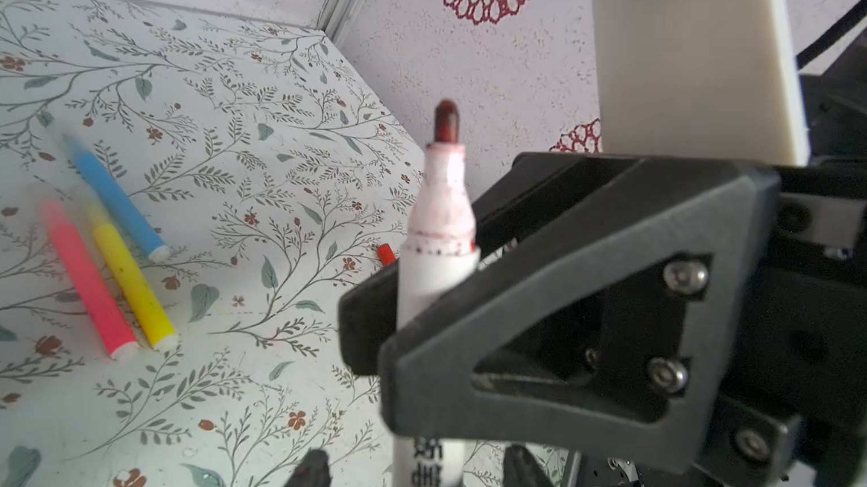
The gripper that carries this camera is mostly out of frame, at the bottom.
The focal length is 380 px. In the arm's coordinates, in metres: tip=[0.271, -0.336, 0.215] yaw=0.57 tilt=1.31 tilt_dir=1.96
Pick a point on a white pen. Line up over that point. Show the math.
White pen: at (428, 277)
Going straight down, the gripper lands at: (418, 469)
Offset right in the picture ≈ -0.026 m, ignoring height (the point only appears right of the landing spot because of the viewpoint)
Offset up in the picture ≈ 0.015 m
Picture right, in the arm's axes = (cos(yaw), sin(yaw)) = (cos(0.57), sin(0.57)) = (0.842, 0.540)
Picture up, in the arm's axes = (-sin(yaw), cos(yaw)) = (-0.540, 0.842)
Move = offset right × picture right + offset up × picture up = -0.026 × (0.842, 0.540) + 0.015 × (-0.540, 0.842) = (-0.030, -0.001) m
New position = tip + move = (0.271, -0.336) + (-0.030, -0.001) = (0.241, -0.337) m
Distance to move = √((-0.030)² + (-0.001)²) = 0.030 m
Lined up already (within 0.02 m)? 0.030 ≥ 0.02, so no
